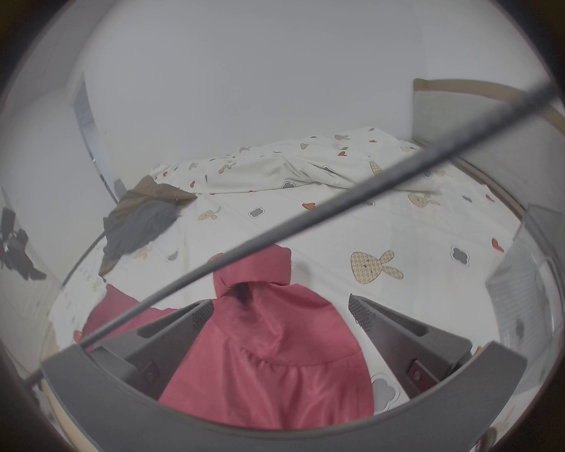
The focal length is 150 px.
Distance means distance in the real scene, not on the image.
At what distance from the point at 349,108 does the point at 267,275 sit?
1.025 meters

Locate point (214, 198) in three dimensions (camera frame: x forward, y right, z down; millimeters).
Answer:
(558, -260, -106)

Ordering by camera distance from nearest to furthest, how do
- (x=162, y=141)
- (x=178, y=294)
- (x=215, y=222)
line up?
1. (x=178, y=294)
2. (x=215, y=222)
3. (x=162, y=141)

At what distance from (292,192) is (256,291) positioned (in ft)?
1.130

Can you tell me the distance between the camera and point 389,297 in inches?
6.80

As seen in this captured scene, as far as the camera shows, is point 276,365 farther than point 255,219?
No

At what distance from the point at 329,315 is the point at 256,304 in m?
0.086

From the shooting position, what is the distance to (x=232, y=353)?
5.81 inches

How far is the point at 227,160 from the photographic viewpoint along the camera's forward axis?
2.254 feet

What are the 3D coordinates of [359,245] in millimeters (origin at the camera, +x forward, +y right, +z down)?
(254, 138, 35)

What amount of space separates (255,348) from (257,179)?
0.493 m

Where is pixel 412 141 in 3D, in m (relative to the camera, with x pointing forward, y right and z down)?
(0.770, 0.911, -0.589)

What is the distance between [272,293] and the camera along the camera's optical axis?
16.7 centimetres

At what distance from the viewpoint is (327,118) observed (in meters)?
0.773

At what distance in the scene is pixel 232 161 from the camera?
2.087 ft

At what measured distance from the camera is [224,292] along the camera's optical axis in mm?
188

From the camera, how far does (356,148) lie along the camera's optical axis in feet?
1.875

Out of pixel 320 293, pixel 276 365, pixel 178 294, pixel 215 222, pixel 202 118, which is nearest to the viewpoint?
pixel 276 365

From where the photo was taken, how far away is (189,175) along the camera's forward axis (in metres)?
0.807

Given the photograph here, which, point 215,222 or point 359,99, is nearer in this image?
point 215,222

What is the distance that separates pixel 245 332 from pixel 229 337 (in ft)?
0.083

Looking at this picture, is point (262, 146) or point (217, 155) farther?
point (217, 155)

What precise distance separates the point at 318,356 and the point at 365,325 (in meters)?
0.102
